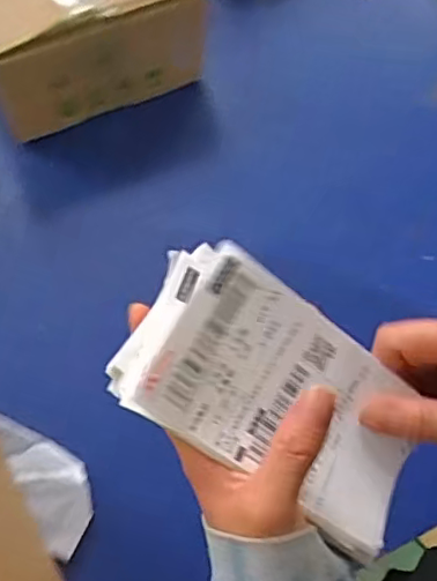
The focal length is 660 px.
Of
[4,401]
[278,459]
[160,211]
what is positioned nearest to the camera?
[278,459]

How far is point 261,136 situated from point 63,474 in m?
0.360

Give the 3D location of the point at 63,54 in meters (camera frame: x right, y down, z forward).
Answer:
(-0.132, -0.193, 0.581)

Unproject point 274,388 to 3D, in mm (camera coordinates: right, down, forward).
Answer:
(24, 43, 283)

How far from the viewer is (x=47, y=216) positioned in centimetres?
60.5

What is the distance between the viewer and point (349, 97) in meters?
0.675

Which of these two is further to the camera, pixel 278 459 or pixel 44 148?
pixel 44 148

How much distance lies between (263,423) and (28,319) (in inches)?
14.07

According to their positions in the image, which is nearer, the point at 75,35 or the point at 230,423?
the point at 230,423

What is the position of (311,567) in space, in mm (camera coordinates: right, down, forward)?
(37, 111, 252)

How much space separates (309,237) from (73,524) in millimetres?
326

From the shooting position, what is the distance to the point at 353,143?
0.653m

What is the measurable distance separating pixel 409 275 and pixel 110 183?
282mm

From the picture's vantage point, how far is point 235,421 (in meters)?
0.272

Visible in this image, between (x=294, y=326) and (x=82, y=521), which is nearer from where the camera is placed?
(x=294, y=326)

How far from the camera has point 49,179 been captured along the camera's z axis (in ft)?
2.010

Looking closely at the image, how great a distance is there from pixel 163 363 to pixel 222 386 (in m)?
0.028

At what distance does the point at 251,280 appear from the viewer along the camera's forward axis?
0.923 ft

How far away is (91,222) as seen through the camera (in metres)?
0.605

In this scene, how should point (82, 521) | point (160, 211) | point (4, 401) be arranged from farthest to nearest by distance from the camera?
1. point (160, 211)
2. point (4, 401)
3. point (82, 521)

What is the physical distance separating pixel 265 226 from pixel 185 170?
0.091 meters

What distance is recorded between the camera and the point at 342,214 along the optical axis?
622 mm

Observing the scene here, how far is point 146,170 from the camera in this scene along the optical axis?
2.053ft
